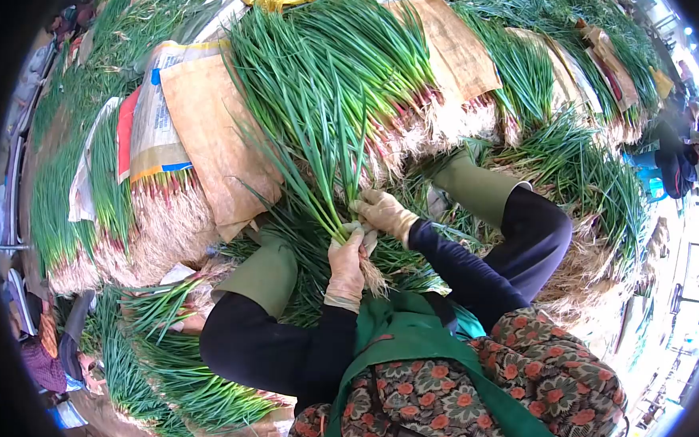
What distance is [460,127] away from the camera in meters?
0.64

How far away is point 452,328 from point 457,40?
803 mm

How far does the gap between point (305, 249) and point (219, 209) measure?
251 millimetres

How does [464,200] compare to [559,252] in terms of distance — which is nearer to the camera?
[559,252]

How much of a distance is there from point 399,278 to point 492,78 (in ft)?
2.17

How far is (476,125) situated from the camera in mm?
647

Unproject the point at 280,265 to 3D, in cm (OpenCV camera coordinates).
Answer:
(-16.1, 10.9, 54.4)

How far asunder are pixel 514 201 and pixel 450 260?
0.23m

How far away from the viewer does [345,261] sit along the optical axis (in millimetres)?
409

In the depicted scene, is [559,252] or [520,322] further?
[559,252]

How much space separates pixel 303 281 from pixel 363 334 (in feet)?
0.87

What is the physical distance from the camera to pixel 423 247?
39.1cm

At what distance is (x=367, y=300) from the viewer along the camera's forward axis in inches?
20.05

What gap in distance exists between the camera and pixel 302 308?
0.62m

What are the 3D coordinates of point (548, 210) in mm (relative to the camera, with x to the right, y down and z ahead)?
(391, -13, 364)

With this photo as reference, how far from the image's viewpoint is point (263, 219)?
0.64 m

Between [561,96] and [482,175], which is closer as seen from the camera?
[482,175]

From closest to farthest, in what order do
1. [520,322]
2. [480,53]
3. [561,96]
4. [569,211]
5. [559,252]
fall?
[520,322] → [559,252] → [569,211] → [480,53] → [561,96]

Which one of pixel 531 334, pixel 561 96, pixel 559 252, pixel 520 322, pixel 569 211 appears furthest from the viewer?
pixel 561 96

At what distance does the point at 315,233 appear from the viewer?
0.67 meters

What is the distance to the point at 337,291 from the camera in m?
0.38

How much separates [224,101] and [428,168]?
24.67 inches

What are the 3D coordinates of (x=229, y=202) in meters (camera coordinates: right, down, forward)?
(-0.295, -0.038, 0.549)
